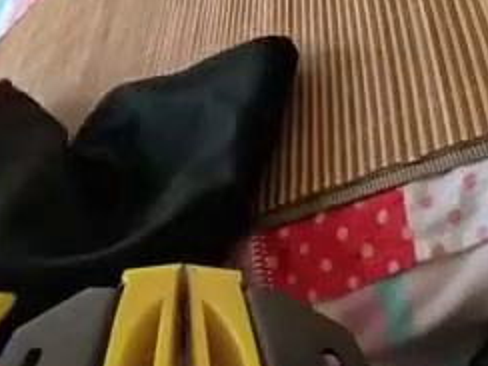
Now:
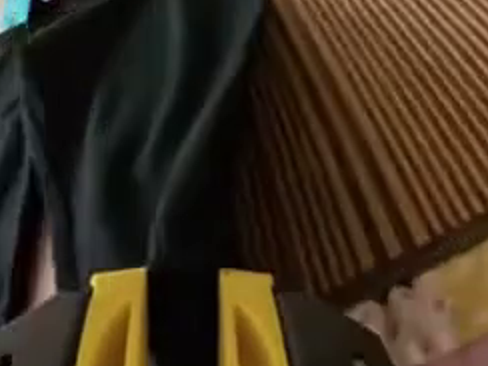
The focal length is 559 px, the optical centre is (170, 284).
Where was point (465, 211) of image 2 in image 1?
out of view
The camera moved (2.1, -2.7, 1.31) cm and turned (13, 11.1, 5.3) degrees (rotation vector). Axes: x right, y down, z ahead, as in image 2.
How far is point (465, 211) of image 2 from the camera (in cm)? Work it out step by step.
In image 1: out of view, so can't triangulate
Estimated depth ≈ 23.9 cm
